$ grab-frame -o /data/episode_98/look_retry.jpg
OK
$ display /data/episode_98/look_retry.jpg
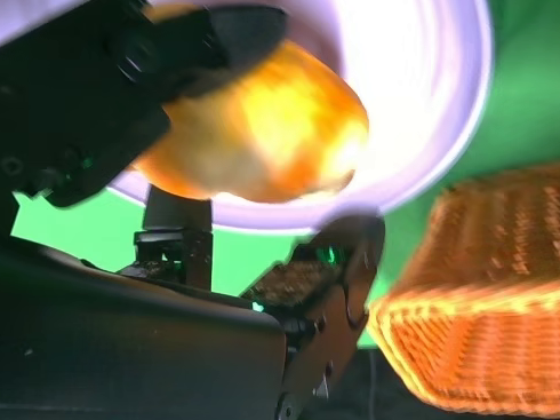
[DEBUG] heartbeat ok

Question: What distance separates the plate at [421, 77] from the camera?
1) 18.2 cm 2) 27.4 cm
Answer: 1) 18.2 cm

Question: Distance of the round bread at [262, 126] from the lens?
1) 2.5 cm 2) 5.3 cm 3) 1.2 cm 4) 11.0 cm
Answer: 4) 11.0 cm

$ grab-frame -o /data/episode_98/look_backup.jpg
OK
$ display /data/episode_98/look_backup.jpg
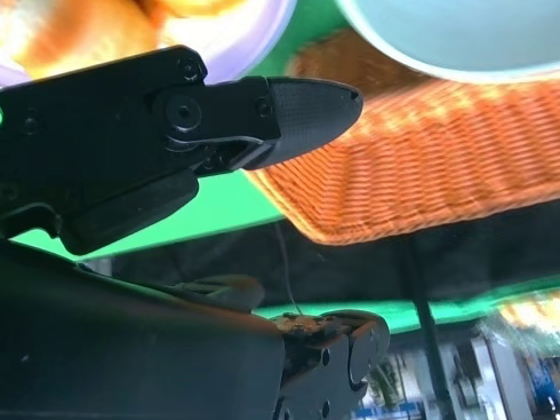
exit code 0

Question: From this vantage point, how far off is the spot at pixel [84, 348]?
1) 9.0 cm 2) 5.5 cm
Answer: 2) 5.5 cm

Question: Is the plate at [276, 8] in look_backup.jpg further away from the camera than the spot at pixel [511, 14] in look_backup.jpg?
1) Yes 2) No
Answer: 1) Yes

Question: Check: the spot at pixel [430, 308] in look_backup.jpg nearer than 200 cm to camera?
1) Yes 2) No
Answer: 1) Yes

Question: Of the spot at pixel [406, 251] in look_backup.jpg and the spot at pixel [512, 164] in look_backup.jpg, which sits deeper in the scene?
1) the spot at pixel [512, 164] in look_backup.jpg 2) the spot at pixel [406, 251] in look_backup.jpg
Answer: 2) the spot at pixel [406, 251] in look_backup.jpg

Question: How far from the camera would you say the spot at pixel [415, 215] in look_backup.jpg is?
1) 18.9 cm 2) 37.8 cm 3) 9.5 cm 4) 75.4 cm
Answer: 2) 37.8 cm

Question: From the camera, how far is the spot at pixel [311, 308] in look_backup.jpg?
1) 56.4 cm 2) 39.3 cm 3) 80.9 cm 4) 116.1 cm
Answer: 3) 80.9 cm

